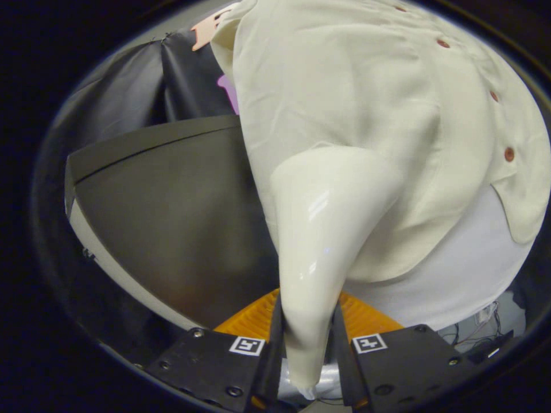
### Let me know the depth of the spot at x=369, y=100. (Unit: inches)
~4.7 inches

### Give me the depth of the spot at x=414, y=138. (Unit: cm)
~11.7 centimeters

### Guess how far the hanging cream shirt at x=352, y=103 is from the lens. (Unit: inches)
~4.9 inches

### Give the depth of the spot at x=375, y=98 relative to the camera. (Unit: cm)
~11.7 centimeters

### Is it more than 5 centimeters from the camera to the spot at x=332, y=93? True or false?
true

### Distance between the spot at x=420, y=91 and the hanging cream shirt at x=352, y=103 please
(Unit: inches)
~2.7 inches

